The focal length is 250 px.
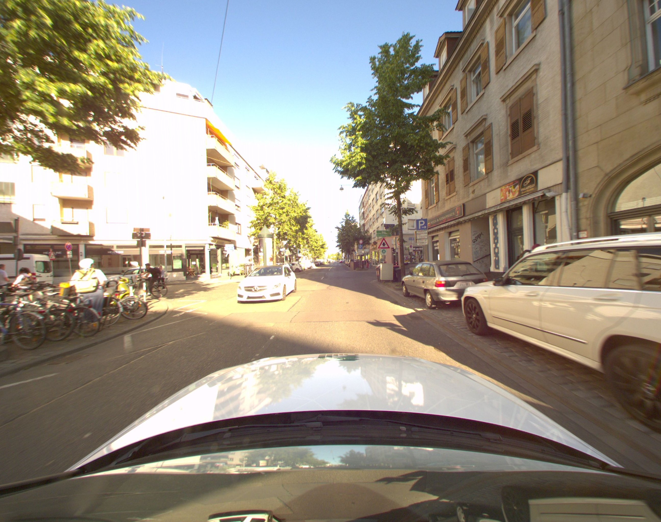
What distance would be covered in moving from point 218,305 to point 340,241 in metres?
53.6

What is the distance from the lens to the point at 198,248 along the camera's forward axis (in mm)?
23719

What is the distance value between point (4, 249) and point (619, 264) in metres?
32.2

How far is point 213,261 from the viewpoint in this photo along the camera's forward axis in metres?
28.4

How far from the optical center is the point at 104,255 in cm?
2380

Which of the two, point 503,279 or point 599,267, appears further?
point 503,279

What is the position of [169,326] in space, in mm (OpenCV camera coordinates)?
(-4230, 1699, 6317)

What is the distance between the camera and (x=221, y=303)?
9.57 m

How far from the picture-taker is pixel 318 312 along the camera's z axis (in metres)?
7.22

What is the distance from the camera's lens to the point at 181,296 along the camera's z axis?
493 inches

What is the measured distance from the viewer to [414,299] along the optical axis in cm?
911

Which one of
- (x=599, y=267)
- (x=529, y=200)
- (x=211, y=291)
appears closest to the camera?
(x=599, y=267)

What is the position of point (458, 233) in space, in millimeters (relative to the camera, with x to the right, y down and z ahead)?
(7347, -1557, 14784)

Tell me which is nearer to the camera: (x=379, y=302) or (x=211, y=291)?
(x=379, y=302)

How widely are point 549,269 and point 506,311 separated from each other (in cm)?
101

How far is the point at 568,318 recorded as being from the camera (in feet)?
9.31

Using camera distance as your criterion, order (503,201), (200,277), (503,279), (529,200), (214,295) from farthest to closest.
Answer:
1. (200,277)
2. (214,295)
3. (503,201)
4. (529,200)
5. (503,279)

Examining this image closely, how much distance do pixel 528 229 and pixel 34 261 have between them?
89.9 feet

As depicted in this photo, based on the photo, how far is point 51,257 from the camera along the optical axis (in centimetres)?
1772

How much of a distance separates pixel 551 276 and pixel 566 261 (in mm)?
250

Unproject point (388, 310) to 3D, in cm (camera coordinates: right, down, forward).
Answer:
(165, 155, 772)

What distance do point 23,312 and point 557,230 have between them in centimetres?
1354

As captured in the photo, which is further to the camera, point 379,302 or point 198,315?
point 379,302
